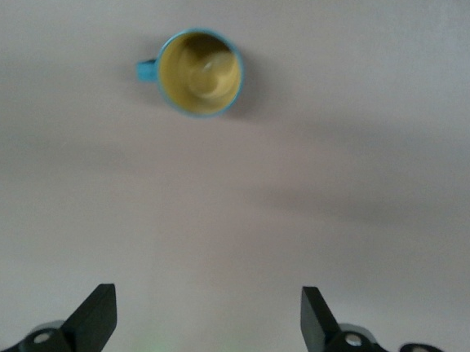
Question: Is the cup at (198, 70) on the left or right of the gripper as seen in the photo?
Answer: left

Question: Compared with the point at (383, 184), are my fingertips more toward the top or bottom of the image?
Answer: bottom

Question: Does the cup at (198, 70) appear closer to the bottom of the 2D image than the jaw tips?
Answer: no

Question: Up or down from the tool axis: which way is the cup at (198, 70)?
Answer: up

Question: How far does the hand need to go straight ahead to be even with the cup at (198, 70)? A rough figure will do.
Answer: 0.25 m

